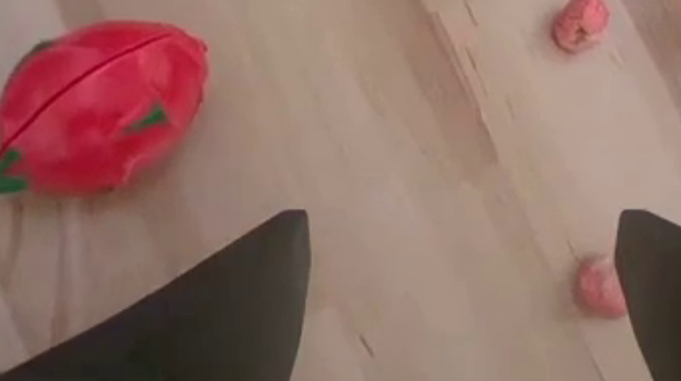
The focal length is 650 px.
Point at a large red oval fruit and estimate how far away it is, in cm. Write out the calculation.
Pixel: (94, 108)
Endpoints: (86, 26), (86, 192)
Apparent size = 192 - 26 = 166 px
Actual size: about 4.9 cm
Distance = focal length * actual size / apparent size = 650 * 4.9 / 166 = 19.2 cm
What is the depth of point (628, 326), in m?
0.285
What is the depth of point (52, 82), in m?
0.179
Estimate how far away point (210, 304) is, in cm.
7.1
